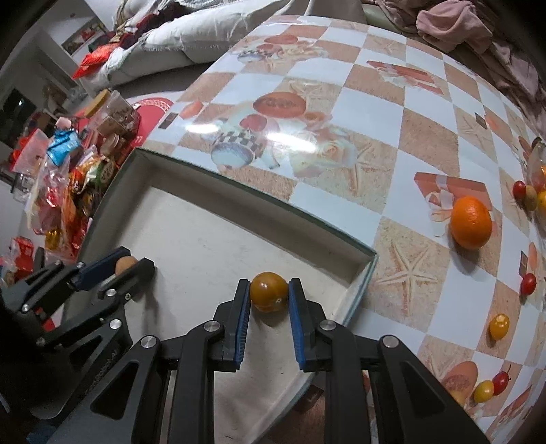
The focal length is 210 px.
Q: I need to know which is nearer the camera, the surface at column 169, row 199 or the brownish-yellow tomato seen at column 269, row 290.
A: brownish-yellow tomato seen at column 269, row 290
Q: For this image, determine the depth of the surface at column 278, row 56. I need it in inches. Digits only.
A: 8.6
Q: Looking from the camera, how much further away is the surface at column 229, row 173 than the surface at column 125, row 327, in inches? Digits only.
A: 3.4
